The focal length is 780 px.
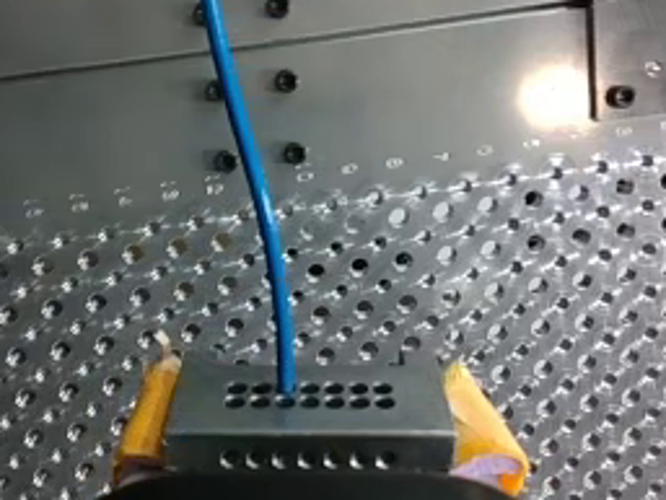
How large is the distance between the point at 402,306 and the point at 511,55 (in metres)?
0.12

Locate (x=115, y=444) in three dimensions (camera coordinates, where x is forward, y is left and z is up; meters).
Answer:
(0.361, 0.102, -0.091)

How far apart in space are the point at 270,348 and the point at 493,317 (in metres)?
0.10

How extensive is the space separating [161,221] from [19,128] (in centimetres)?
7.1

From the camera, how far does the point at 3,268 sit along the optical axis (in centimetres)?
34.5

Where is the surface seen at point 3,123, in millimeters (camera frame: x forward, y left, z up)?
(330, 140, 54)

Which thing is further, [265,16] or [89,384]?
[89,384]

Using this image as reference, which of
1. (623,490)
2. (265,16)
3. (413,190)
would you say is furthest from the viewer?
(623,490)

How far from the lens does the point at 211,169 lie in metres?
0.34

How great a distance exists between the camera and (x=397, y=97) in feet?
1.12

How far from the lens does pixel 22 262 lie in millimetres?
342

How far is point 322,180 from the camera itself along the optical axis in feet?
1.13

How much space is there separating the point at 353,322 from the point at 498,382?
0.07 m

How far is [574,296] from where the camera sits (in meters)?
0.36

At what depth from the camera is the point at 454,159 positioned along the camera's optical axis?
34.7cm

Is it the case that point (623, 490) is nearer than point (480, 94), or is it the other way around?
point (480, 94)

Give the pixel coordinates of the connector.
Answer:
(312, 400)

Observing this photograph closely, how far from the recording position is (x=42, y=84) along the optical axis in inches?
12.94
